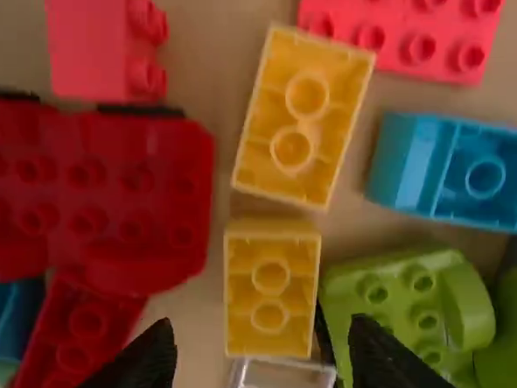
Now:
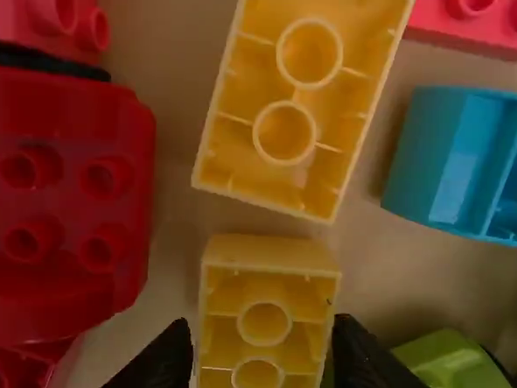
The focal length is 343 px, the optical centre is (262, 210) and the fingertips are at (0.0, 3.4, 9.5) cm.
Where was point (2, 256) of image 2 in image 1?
[114, 238]
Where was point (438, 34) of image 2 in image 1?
[399, 74]
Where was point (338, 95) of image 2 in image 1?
[327, 123]
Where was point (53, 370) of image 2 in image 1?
[139, 315]
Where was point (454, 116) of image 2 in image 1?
[409, 134]
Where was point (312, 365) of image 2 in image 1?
[308, 308]
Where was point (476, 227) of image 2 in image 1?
[427, 210]
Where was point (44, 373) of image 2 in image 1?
[131, 319]
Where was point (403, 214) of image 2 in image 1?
[378, 202]
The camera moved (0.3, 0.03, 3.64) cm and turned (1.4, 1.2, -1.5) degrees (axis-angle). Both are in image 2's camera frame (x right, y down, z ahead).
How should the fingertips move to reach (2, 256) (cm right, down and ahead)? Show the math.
In image 1: (114, 238)
Lens distortion: small
Without the rotation = (114, 238) rotated by (-1.4, -1.2, 1.5) degrees = (104, 243)
Parallax in x = 104 - 2 = 102 px
Pixels from centre = 104 - 262 = -158 px
Depth = (focal length * move right - pixels from centre * move ahead) / parallax = (343 * 0.3 - (-158) * 3.64) / 102 = (102.9 - (-575.12)) / 102 = 678.02 / 102 = 6.6 cm
Right of the camera = (x - centre x) * depth / focal length = (2 - 262) * 6.6 / 343 = -5.0 cm
Down from the camera = (y - centre y) * depth / focal length = (256 - 210) * 6.6 / 343 = 0.9 cm
From the fingertips = (right, down, depth) - fingertips = (-5.0, 0.9, 6.6) - (0.0, 3.4, 9.5) = (-5.0, -2.5, -2.9) cm
Would the fingertips close on that exact spot? no
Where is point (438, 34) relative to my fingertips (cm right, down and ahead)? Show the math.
In image 1: (399, 74)
Lens distortion: small
Without the rotation = (399, 74) rotated by (-1.4, -1.2, 1.5) degrees = (393, 88)
Parallax in y = 88 - 34 = 54 px
Pixels from centre = 88 - 210 = -122 px
Depth = (focal length * move down - pixels from centre * move ahead) / parallax = (343 * 0.03 - (-122) * 3.64) / 54 = (10.29 - (-444.08)) / 54 = 454.37 / 54 = 8.4 cm
Right of the camera = (x - centre x) * depth / focal length = (438 - 262) * 8.4 / 343 = 4.3 cm
Down from the camera = (y - centre y) * depth / focal length = (34 - 210) * 8.4 / 343 = -4.3 cm
From the fingertips = (right, down, depth) - fingertips = (4.3, -4.3, 8.4) - (0.0, 3.4, 9.5) = (4.3, -7.7, -1.1) cm
Would the fingertips close on that exact spot? no
